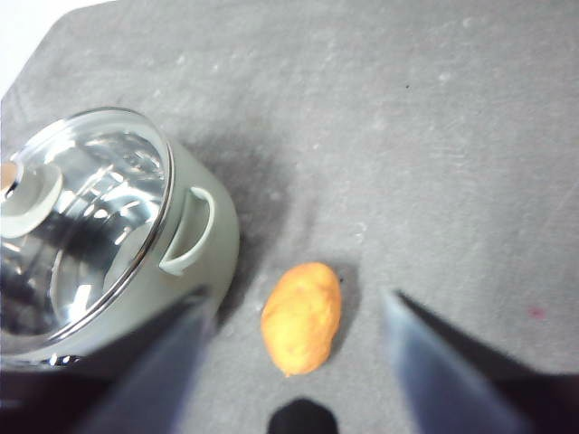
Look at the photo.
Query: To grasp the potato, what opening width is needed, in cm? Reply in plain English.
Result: My estimate is 7 cm.
